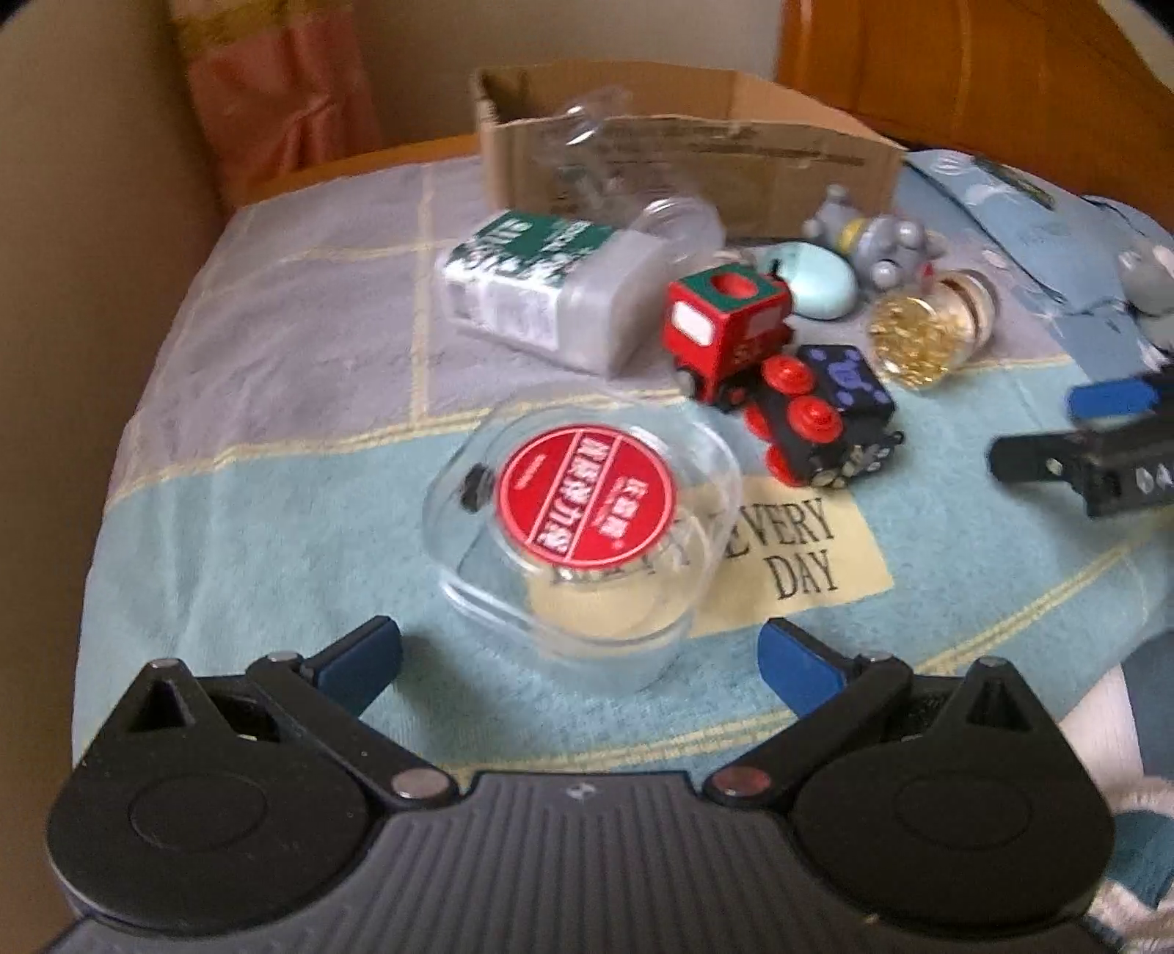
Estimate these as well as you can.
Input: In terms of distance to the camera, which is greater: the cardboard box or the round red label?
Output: the cardboard box
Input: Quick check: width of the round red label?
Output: 1.7 inches
